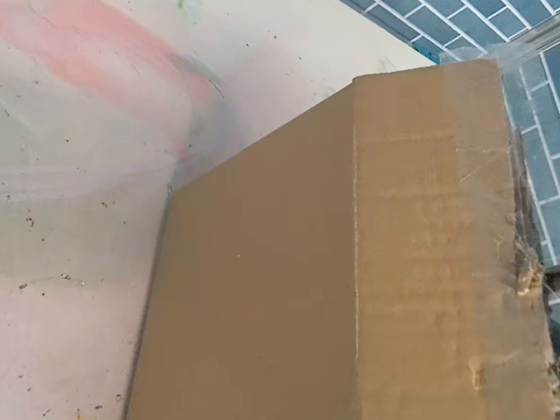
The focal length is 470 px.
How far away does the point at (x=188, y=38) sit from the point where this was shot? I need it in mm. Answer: 405 millimetres
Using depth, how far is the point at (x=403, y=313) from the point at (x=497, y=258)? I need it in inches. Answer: 1.5 inches
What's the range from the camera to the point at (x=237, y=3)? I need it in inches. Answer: 18.2 inches
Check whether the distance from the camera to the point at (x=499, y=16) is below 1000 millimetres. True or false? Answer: True
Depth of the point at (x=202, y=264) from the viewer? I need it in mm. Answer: 273 millimetres
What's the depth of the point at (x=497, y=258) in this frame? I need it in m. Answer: 0.157 metres
